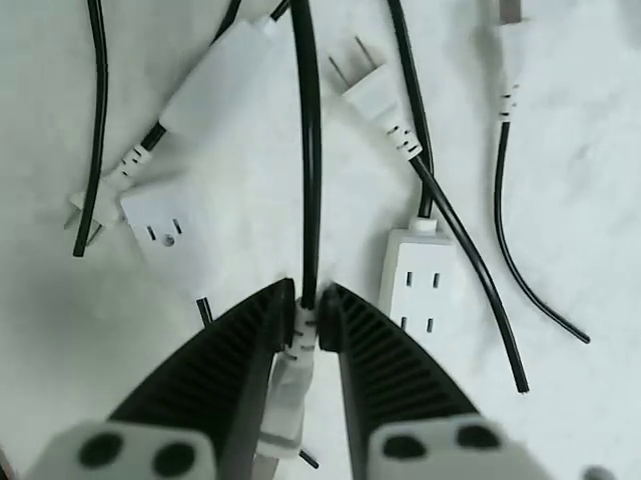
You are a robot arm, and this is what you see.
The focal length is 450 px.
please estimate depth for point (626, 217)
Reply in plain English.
Somewhere near 205 millimetres.
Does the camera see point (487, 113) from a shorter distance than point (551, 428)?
yes
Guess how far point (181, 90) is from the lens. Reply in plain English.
162 millimetres from the camera.
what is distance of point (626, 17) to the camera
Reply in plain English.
Looks like 179 millimetres.
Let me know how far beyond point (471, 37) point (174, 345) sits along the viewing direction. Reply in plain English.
Point (174, 345) is farther by 51 millimetres.
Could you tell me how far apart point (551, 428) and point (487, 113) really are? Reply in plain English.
approx 174 millimetres
